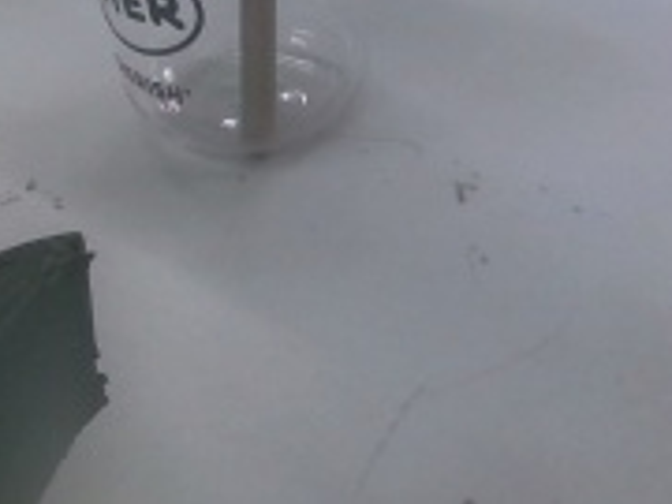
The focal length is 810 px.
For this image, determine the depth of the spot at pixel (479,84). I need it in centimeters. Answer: Maybe 24.7 centimeters.
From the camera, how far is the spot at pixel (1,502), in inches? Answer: 3.0 inches, roughly.
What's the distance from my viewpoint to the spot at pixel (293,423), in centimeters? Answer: Roughly 16.7 centimeters.
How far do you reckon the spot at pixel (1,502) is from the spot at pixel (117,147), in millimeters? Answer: About 171 millimeters apart.
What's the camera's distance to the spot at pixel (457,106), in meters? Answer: Maybe 0.239 meters.
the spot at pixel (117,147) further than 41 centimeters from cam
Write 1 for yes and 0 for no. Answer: 0
